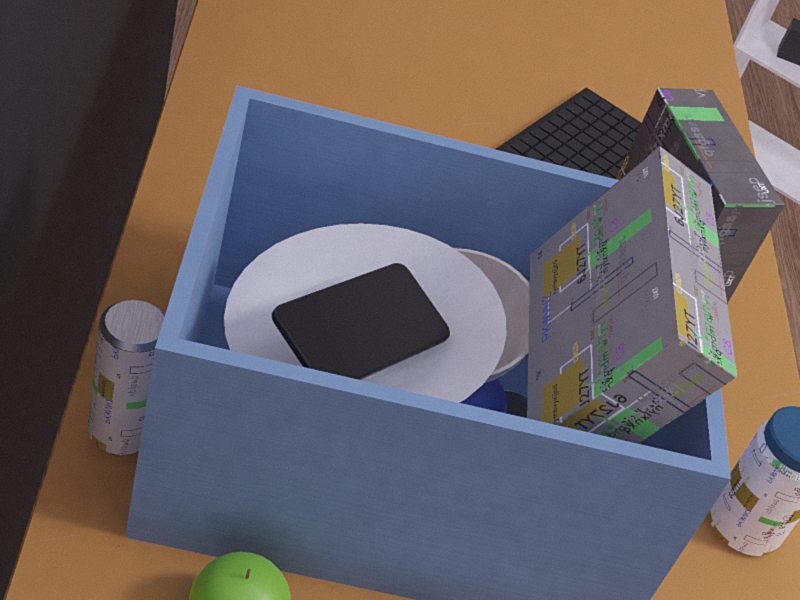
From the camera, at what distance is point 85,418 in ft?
3.64

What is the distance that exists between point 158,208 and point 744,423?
1.959 feet

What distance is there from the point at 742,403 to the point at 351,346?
1.611 ft

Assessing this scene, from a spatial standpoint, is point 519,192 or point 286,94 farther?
point 286,94

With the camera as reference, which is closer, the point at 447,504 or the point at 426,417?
the point at 426,417

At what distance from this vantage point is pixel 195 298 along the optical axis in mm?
995

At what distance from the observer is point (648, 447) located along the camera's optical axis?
929 mm

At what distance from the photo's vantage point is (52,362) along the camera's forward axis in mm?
1669

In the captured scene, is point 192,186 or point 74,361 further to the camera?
point 74,361

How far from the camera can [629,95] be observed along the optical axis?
163.1 centimetres

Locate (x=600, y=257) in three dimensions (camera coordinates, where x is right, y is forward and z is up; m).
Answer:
(0.153, 1.030, 0.032)

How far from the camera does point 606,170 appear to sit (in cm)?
149.1

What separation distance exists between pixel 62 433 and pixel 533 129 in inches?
26.05

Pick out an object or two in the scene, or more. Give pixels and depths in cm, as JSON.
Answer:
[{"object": "phone", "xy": [362, 323], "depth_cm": 100.2}, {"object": "can", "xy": [122, 375], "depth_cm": 101.9}]

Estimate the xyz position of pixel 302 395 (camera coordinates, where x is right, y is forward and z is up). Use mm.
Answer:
(-65, 908, -64)

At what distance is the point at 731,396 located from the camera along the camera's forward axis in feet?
4.29

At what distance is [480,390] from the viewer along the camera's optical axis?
3.587 feet

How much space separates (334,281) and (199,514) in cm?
21.8
